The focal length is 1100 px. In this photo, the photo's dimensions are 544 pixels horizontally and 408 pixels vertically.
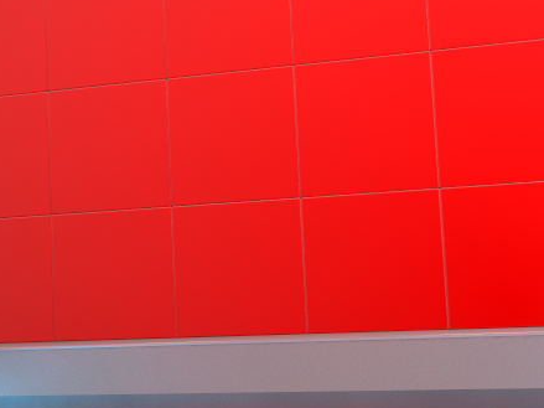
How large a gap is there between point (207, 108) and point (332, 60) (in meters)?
0.51

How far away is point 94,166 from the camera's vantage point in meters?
4.28

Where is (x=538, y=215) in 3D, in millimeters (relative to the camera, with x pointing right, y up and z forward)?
(914, -37, 3926)

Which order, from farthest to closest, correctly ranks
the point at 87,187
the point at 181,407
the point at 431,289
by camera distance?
the point at 87,187, the point at 431,289, the point at 181,407

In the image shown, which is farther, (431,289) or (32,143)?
(32,143)

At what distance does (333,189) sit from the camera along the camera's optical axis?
4080 millimetres

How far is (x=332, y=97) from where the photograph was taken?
411 centimetres

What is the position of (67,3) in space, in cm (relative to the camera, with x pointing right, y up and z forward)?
(-82, 81, 437)

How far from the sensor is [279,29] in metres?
4.17

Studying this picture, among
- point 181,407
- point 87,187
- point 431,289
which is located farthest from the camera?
point 87,187

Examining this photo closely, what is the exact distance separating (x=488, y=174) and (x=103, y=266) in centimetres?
148

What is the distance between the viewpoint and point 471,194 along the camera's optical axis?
13.1ft

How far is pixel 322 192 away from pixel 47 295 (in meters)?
1.16

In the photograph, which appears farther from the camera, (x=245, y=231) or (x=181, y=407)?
(x=245, y=231)

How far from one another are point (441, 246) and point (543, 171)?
1.41ft

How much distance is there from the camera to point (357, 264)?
4038 mm

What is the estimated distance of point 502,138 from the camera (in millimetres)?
3972

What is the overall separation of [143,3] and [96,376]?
1618 mm

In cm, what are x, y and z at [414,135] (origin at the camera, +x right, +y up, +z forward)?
(51, 25, 403)

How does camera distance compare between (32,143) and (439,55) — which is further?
(32,143)

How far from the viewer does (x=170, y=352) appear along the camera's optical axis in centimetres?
333

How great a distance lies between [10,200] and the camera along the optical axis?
4.34m

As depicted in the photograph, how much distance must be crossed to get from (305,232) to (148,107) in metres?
0.79
